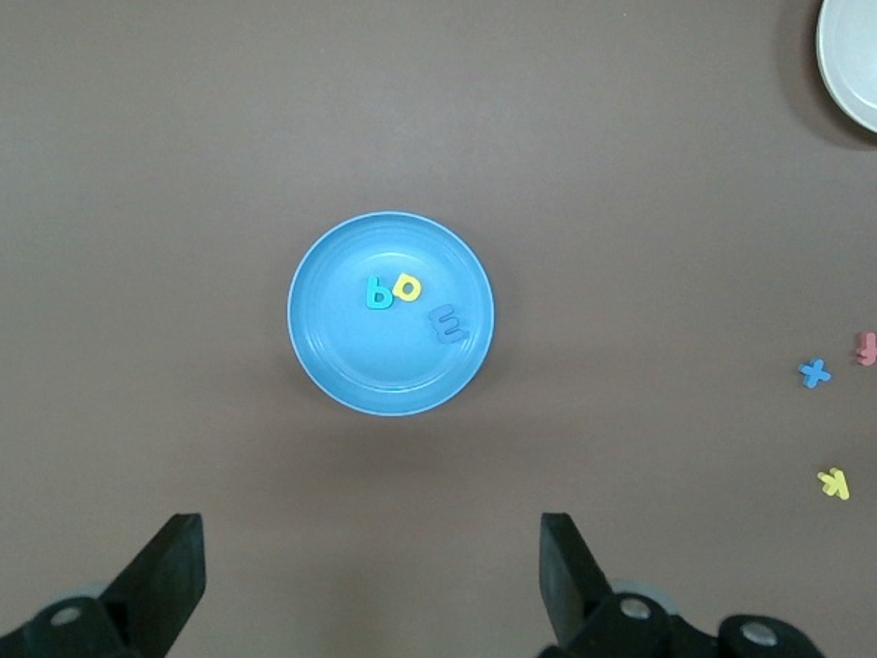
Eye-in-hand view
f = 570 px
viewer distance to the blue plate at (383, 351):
568mm
